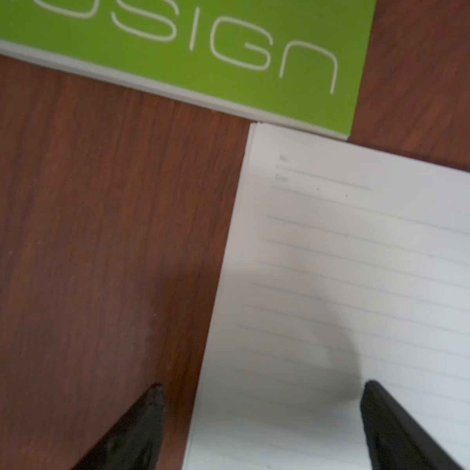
Operator: Sorting detections by x descending, would the page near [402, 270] come after or before an object sitting exactly at the image centre?
Robot: before
Operator: If this image is rotated 90 degrees clockwise, would the page end up below or above the gripper?
Robot: below
Operator: Of two statements, 'the green cover near [143, 38] is left of the centre' and 'the green cover near [143, 38] is right of the centre', which is false, the first or the second?
Robot: the second
Operator: If a printed copy of the photo were rotated by 180 degrees twice, where would the green cover near [143, 38] be, right or left?
Robot: left
